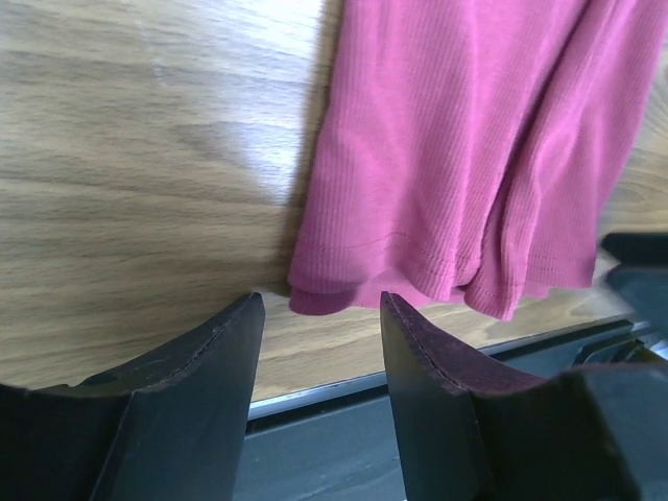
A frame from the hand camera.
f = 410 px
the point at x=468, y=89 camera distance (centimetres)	13
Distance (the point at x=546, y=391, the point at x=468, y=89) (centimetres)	12
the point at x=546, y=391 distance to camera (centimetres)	4
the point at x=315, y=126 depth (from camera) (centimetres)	13
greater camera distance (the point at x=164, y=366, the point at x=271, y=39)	point at x=271, y=39
